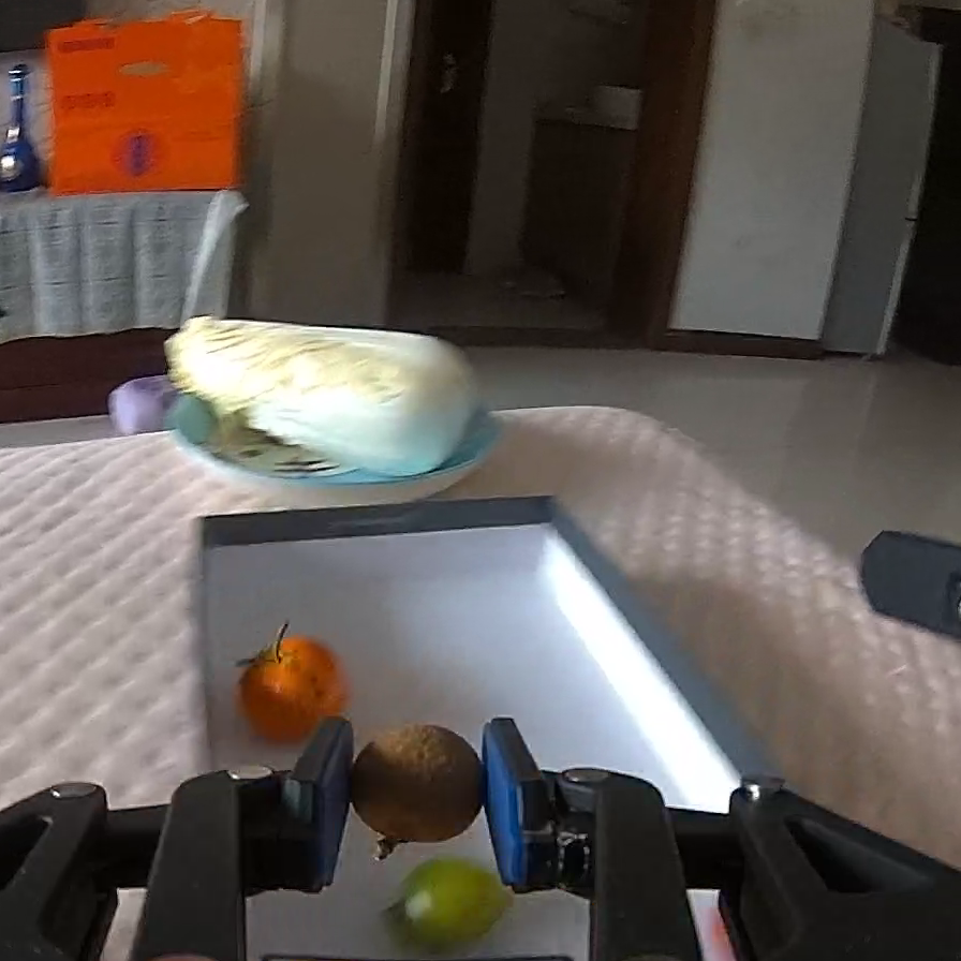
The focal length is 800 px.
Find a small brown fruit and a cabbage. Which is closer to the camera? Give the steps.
Small brown fruit: pixel (417, 775), depth ≈ 13.4 cm
Cabbage: pixel (381, 402), depth ≈ 45.1 cm
Compare the depths: 13.4 < 45.1
Closer to the camera: small brown fruit
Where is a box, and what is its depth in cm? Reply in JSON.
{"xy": [143, 98], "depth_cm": 139.2}
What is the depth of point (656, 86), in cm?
232.6
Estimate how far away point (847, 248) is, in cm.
276.3
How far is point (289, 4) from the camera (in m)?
1.712
